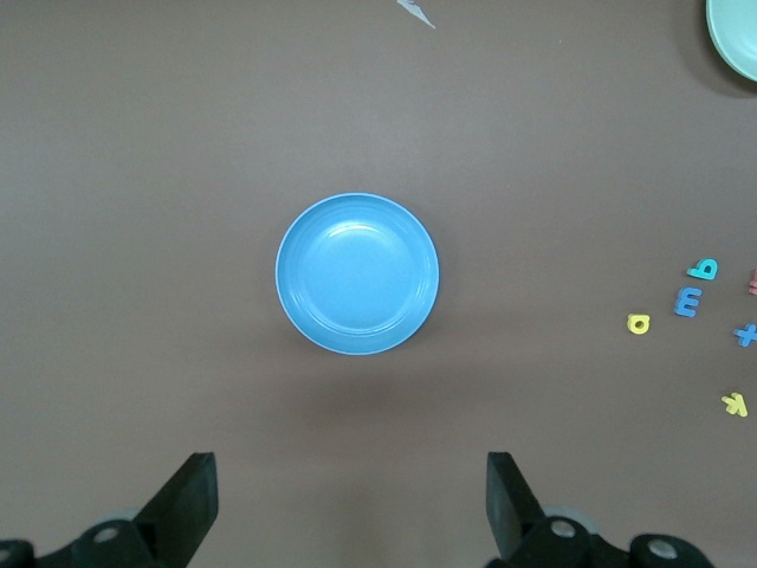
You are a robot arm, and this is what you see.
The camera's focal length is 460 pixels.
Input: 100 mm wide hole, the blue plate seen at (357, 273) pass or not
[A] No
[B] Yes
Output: [A]
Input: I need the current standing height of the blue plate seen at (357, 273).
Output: 20 mm
